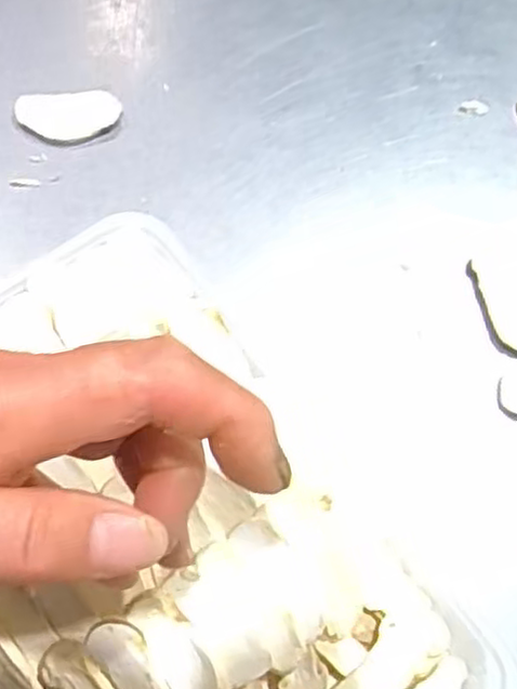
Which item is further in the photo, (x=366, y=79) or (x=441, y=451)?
(x=366, y=79)

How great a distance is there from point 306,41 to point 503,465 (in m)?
0.217

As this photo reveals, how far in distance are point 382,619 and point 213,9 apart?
11.31 inches

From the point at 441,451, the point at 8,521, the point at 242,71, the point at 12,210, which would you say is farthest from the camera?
the point at 242,71

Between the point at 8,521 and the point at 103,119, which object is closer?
the point at 8,521

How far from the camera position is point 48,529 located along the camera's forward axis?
152 mm

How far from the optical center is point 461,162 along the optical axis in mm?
370

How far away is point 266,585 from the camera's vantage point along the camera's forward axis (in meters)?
0.246

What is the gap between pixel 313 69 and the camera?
1.244 feet

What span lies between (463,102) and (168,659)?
28.5cm

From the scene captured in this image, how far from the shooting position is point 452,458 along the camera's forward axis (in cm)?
30.2

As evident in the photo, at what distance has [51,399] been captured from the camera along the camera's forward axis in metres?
0.155

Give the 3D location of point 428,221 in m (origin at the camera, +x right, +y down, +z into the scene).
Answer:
(0.072, -0.050, 0.353)

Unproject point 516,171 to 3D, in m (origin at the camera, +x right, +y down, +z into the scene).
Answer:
(0.112, -0.073, 0.372)

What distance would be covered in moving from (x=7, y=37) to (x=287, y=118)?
0.134 meters

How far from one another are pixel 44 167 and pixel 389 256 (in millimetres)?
156

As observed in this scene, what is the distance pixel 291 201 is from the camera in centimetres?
34.9

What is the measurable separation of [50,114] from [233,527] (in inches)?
8.16

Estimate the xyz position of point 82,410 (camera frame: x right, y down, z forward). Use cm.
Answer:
(-3.8, 1.4, 15.7)

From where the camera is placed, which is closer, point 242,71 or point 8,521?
point 8,521

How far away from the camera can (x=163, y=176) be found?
341 mm

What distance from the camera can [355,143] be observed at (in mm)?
367

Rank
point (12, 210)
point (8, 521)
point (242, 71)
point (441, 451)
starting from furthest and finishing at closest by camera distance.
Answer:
point (242, 71)
point (12, 210)
point (441, 451)
point (8, 521)
